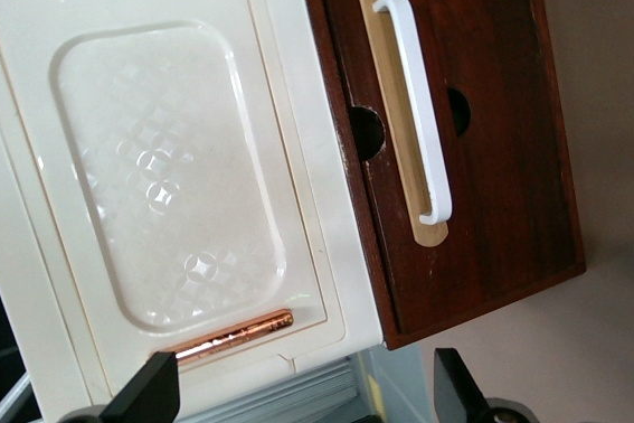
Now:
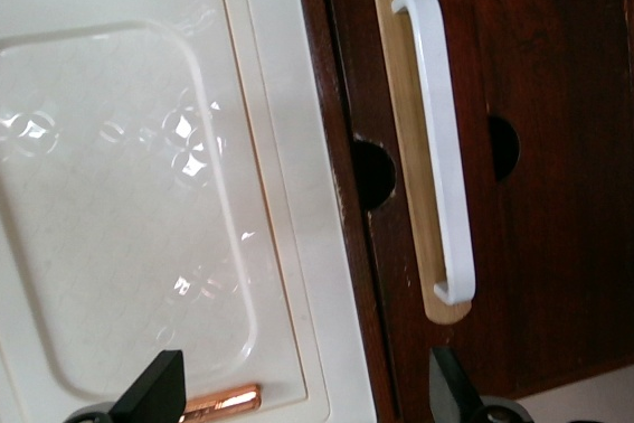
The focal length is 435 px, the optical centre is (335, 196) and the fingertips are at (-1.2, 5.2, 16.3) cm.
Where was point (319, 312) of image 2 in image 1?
[332, 246]
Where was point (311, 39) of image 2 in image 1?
[315, 33]
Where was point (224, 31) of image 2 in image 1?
[250, 27]
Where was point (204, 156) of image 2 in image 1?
[237, 123]
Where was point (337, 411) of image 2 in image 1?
[351, 329]
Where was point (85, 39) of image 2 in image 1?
[143, 35]
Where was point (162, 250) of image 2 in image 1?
[206, 200]
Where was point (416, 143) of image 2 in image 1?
[399, 106]
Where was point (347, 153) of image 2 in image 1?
[346, 118]
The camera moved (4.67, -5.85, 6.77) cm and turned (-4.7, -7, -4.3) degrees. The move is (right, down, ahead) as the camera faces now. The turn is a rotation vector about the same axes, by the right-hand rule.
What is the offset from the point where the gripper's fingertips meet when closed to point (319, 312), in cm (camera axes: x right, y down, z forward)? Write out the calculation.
Same point in image 1: (332, 246)
Lens distortion: small
Corrected for the turn = (332, 246) rotated by (4.7, 7, 4.3) degrees = (383, 212)
Disparity in y = 212 - 312 = -100 px
Pixels from centre = 212 - 196 = 16 px
Depth = (focal length * move down - pixels from centre * move ahead) / disparity = (435 * (-5.85) - 16 * 6.77) / (-100) = (-2544.75 - 108.32) / (-100) = -2653.07 / (-100) = 26.5 cm
Right of the camera = (x - centre x) * depth / focal length = (319 - 335) * 26.5 / 435 = -1.0 cm
Down from the camera = (y - centre y) * depth / focal length = (312 - 196) * 26.5 / 435 = 7.1 cm
From the fingertips = (right, down, depth) - fingertips = (-1.0, 7.1, 26.5) - (-1.2, 5.2, 16.3) = (0.2, 1.9, 10.2) cm
Is that point where the fingertips would close? no
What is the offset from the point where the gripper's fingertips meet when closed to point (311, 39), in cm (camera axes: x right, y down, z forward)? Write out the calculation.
Same point in image 1: (315, 33)
Lens distortion: small
Corrected for the turn = (315, 33) rotated by (4.7, 7, 4.3) degrees = (383, -9)
Disparity in x = 383 - 311 = 72 px
Pixels from centre = 383 - 335 = 48 px
Depth = (focal length * move right - pixels from centre * move ahead) / disparity = (435 * 4.67 - 48 * 6.77) / 72 = (2031.45 - 324.96) / 72 = 1706.49 / 72 = 23.7 cm
Right of the camera = (x - centre x) * depth / focal length = (311 - 335) * 23.7 / 435 = -1.3 cm
Down from the camera = (y - centre y) * depth / focal length = (39 - 196) * 23.7 / 435 = -8.6 cm
From the fingertips = (right, down, depth) - fingertips = (-1.3, -8.6, 23.7) - (-1.2, 5.2, 16.3) = (-0.1, -13.8, 7.4) cm
Is that point where the fingertips would close? no
